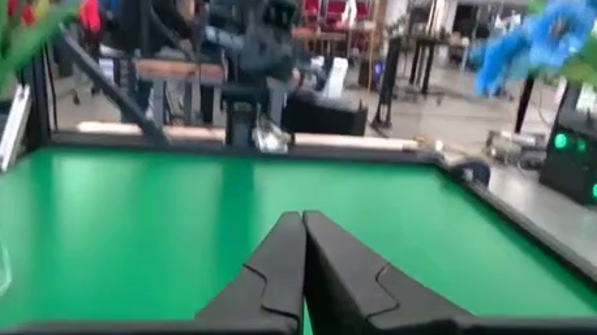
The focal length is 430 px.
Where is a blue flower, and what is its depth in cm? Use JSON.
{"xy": [559, 29], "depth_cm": 22.7}
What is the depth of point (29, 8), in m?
0.317
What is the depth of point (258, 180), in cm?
69.0
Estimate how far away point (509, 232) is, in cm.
56.8
